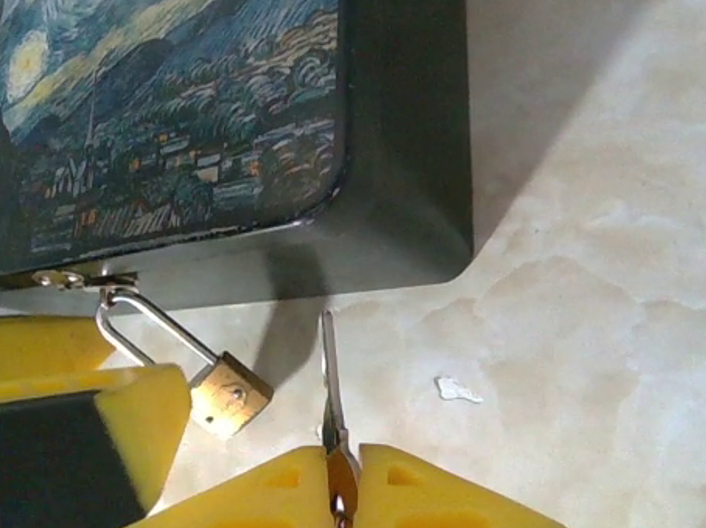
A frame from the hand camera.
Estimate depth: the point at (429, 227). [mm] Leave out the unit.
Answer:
179
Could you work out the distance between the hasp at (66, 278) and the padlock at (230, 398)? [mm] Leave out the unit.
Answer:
76
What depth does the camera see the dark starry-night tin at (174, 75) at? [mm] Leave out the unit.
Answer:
182
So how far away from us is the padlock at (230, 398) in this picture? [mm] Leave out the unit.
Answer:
237
